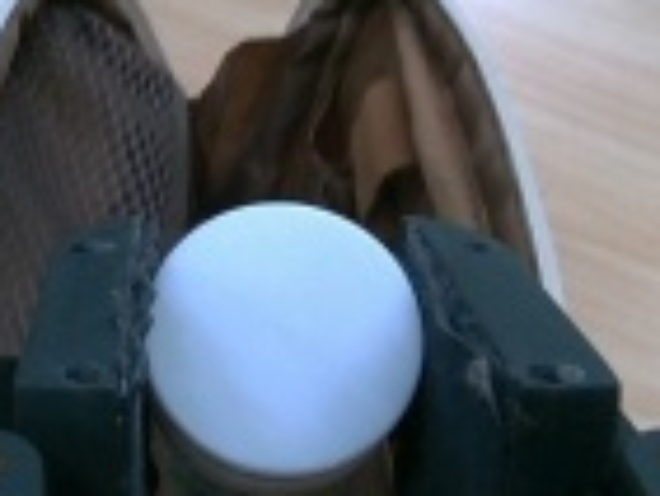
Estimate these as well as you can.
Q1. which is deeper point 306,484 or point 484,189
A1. point 484,189

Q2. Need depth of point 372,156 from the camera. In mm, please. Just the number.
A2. 192

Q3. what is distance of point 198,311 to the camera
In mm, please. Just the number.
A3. 93

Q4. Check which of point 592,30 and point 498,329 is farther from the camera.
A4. point 592,30

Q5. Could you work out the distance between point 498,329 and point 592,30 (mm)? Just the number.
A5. 362

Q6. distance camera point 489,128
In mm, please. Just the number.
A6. 166

